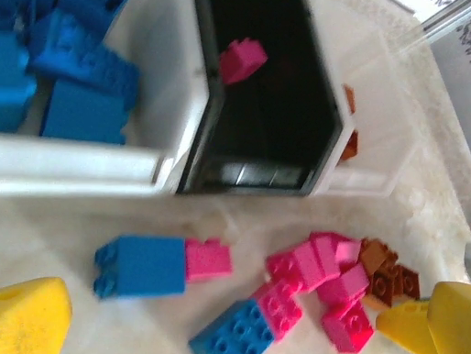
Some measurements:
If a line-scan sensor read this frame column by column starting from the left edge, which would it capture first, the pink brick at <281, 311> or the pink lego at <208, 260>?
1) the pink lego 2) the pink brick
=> 1
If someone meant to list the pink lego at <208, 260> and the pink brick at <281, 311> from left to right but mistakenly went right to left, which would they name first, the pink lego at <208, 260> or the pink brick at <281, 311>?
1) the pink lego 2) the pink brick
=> 2
